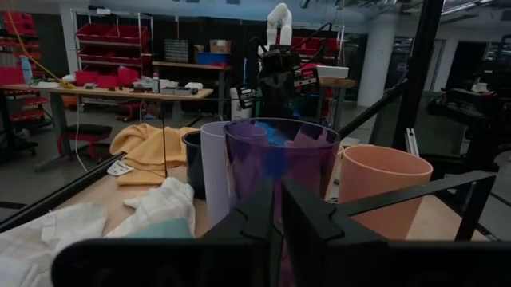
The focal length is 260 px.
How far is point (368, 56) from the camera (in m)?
5.397
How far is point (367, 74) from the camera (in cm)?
546.0
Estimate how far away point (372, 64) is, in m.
5.401
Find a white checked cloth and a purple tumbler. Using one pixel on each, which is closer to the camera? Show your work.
White checked cloth: at (33, 242), depth ≈ 33.8 cm
Purple tumbler: at (288, 151), depth ≈ 17.9 cm
Comparison: 17.9 < 33.8
Closer to the camera: purple tumbler
